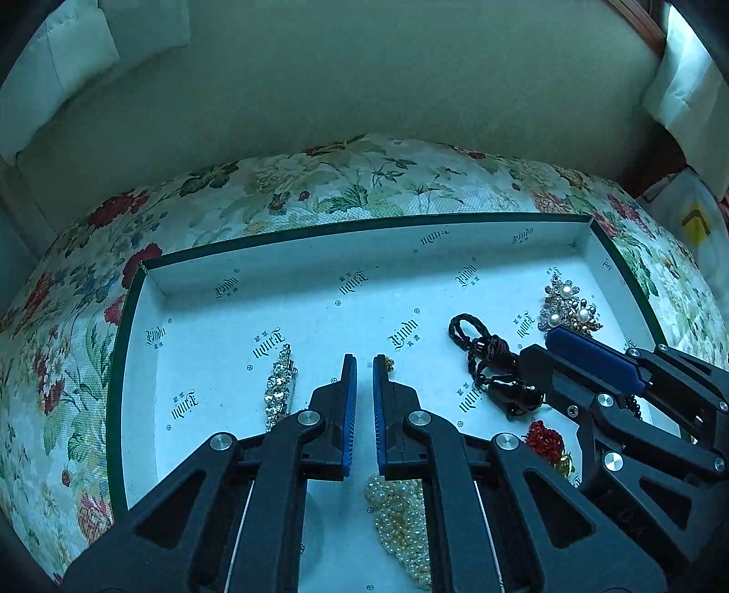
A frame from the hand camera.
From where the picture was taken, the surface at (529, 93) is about 28.6 cm away.
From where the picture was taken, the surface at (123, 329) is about 10.6 cm away.
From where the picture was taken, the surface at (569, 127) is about 33.2 cm away.
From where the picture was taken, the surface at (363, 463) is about 11.1 cm away.
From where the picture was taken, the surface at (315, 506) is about 9.8 cm away.
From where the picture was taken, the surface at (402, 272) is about 16.9 cm away.
